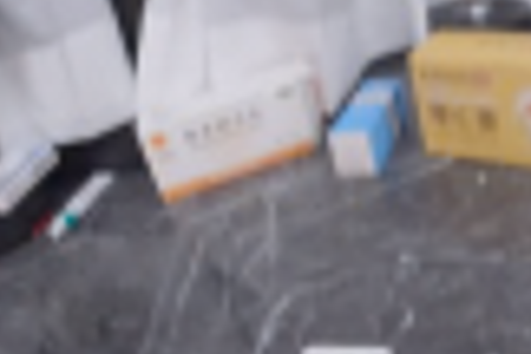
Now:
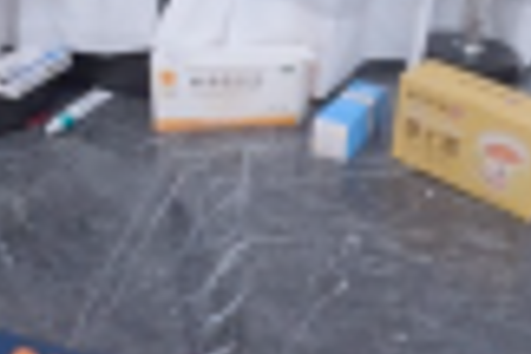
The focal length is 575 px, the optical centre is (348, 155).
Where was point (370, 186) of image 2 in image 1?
[413, 193]
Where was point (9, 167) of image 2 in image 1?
[20, 285]
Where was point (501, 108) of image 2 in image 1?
[530, 59]
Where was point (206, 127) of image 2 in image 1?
[217, 182]
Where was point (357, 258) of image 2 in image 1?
[418, 280]
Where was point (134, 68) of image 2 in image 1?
[125, 142]
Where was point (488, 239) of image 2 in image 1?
out of view
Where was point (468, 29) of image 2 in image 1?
out of view
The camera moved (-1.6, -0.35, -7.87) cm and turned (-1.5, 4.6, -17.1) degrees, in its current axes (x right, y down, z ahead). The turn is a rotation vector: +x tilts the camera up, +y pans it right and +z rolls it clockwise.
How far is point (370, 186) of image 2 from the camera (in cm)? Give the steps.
In image 1: (413, 193)
Lens distortion: small
Without the rotation = (413, 193) rotated by (1.5, -4.6, 17.1) degrees = (355, 188)
Disparity in x = 355 - 370 = -15 px
Pixels from centre = 355 - 348 = 7 px
Depth = (focal length × move right - pixels from centre × move ahead) / disparity = (575 × (-1.6) - 7 × (-7.87)) / (-15) = (-920 - (-55.09)) / (-15) = -864.91 / (-15) = 57.7 cm
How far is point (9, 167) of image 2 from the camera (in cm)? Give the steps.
In image 1: (20, 285)
Lens distortion: too large to triangulate
Depth by eye ≈ 52.9 cm
